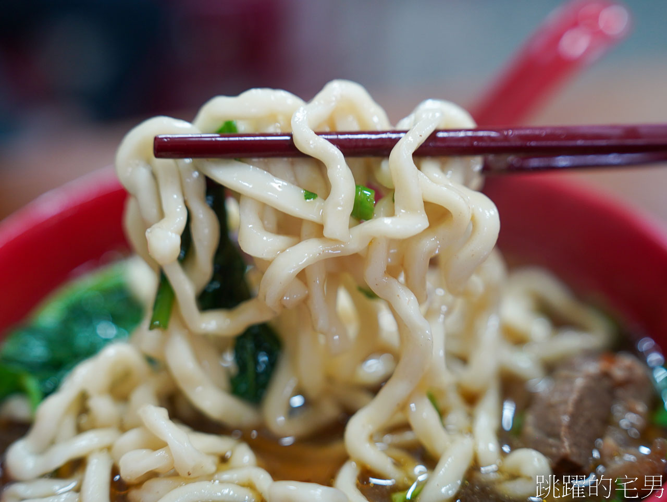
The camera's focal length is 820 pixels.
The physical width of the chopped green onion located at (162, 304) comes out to 4 mm.
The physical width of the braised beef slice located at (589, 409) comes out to 29 mm.
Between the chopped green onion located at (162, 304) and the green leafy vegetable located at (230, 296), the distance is 18 mm.
